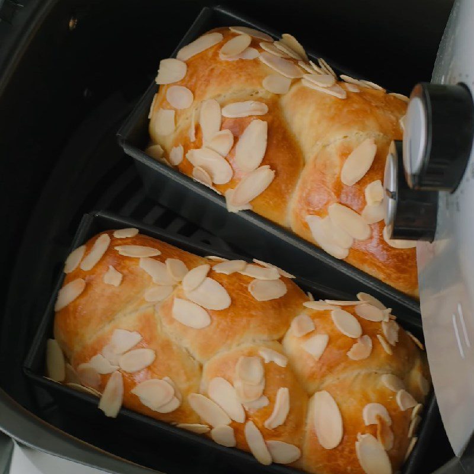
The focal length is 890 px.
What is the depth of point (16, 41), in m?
0.372
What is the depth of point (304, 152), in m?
0.394
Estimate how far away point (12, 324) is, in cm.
41.2
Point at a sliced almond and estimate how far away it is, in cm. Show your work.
Location: (327, 420)
Endpoints: (322, 390), (332, 448)
Apparent span = sqrt((332 - 322)^2 + (448 - 390)^2) = 59 px
Physical span: about 2.4 cm
Distance = focal length * physical span / apparent span = 890 * 2.4 / 59 = 36.2 cm
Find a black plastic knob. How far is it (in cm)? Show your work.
Location: (407, 202)
Endpoints: (390, 146), (421, 240)
Apparent span = sqrt((421 - 390)^2 + (240 - 146)^2) = 99 px
Physical span: about 3.2 cm
Distance = focal length * physical span / apparent span = 890 * 3.2 / 99 = 28.8 cm
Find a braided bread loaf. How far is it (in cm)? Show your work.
Location: (286, 143)
Endpoints: (163, 60), (414, 250)
Apparent span = sqrt((414 - 163)^2 + (250 - 60)^2) = 315 px
Physical span: about 13.9 cm
Distance = focal length * physical span / apparent span = 890 * 13.9 / 315 = 39.3 cm
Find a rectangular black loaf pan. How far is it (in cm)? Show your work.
Location: (214, 203)
Endpoints: (146, 92), (418, 312)
Apparent span = sqrt((418 - 146)^2 + (312 - 92)^2) = 350 px
Physical span: about 15.9 cm
Distance = focal length * physical span / apparent span = 890 * 15.9 / 350 = 40.4 cm
